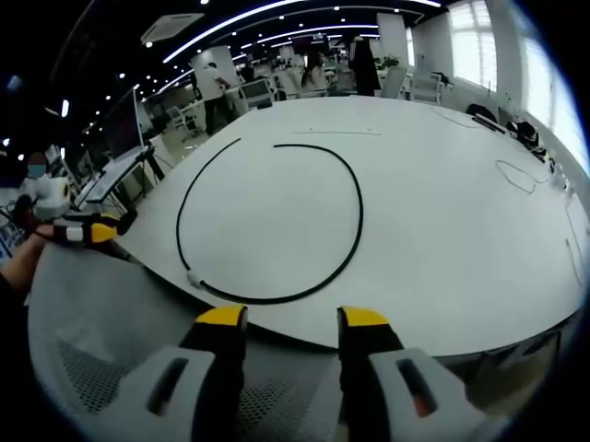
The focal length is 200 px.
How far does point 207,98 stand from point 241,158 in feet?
12.421

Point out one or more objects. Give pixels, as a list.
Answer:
- cable [360,216]

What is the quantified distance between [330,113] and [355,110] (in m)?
0.114

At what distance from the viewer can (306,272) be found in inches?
10.22

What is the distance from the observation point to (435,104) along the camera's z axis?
1.942 metres

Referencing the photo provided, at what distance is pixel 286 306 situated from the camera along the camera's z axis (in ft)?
0.756

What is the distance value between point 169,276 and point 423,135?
77.5cm

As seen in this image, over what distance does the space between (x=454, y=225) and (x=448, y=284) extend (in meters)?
0.119

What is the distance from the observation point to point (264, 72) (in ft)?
9.169

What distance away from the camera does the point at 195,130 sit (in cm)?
409.8

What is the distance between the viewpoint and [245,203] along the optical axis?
1.284ft

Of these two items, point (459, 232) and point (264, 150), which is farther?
point (264, 150)

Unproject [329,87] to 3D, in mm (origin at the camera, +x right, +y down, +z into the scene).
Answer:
(521, -1992, 2301)

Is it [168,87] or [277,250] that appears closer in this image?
[277,250]

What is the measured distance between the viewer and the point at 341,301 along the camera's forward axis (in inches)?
8.67

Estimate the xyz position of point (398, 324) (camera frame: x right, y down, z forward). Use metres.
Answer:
(0.123, 0.120, 0.182)

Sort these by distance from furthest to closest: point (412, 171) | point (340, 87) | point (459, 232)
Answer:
point (340, 87), point (412, 171), point (459, 232)

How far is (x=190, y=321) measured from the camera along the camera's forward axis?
0.231 meters
